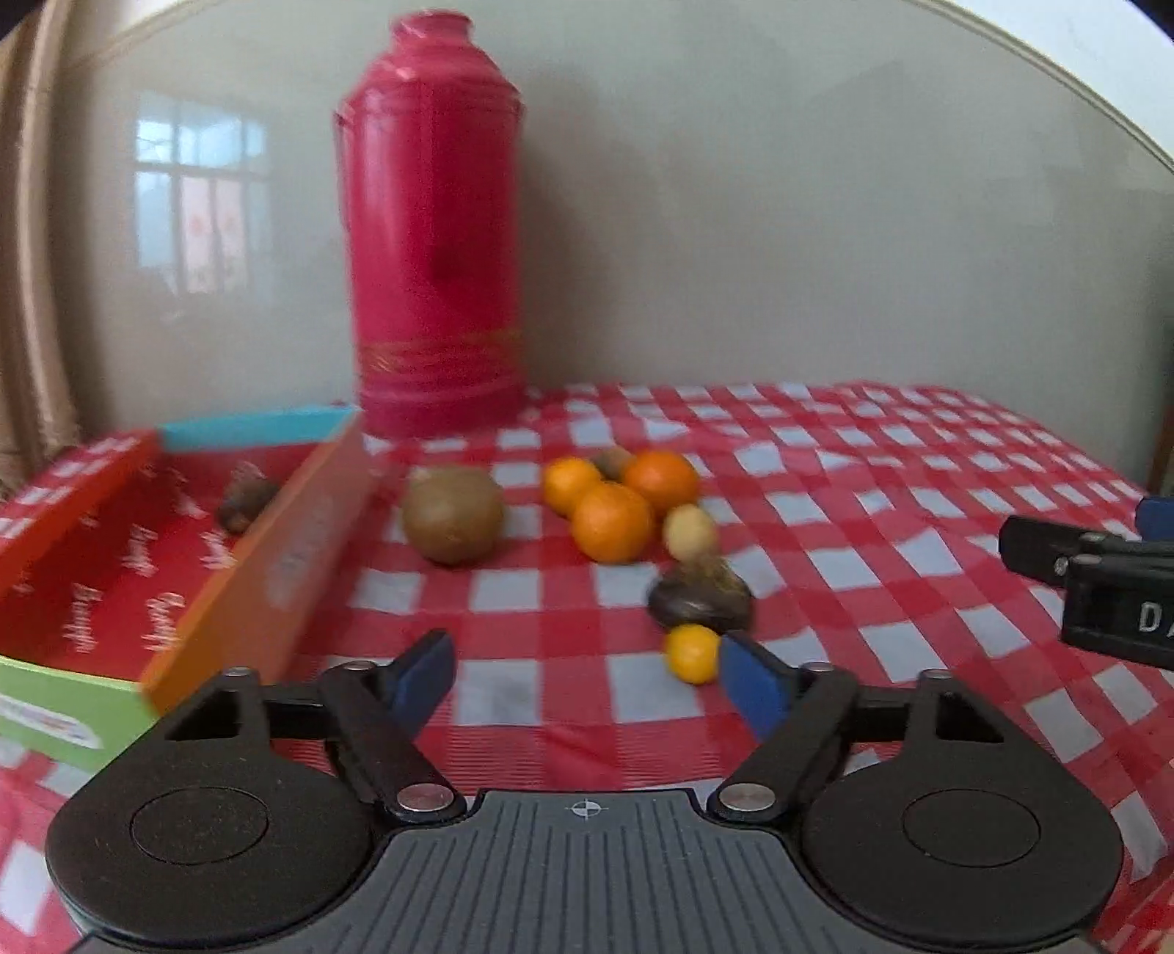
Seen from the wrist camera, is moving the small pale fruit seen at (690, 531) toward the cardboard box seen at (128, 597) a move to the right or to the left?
Left.
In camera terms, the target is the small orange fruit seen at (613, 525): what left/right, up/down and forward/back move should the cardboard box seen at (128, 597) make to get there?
Right by 25.9 cm, up by 4.1 cm, forward by 3.4 cm.
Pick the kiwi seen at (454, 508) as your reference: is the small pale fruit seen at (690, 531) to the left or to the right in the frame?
Right.
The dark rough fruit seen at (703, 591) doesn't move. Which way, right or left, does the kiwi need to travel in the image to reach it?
Right.
